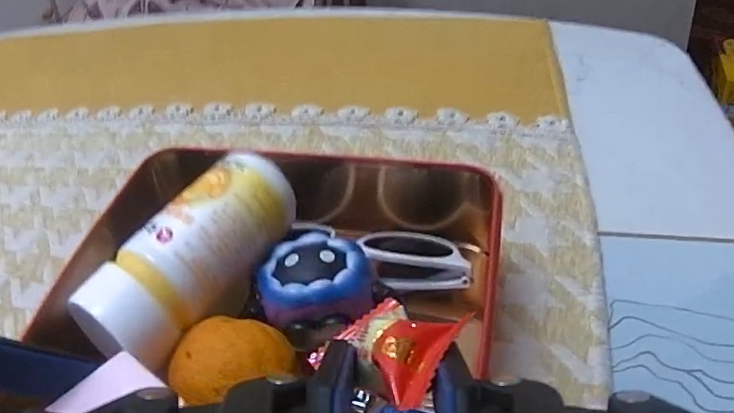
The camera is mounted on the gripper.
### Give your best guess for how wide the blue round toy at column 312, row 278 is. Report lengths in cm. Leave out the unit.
4.9

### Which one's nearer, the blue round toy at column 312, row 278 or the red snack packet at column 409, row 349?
red snack packet

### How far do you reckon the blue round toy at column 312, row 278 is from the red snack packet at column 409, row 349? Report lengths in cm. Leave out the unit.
10.9

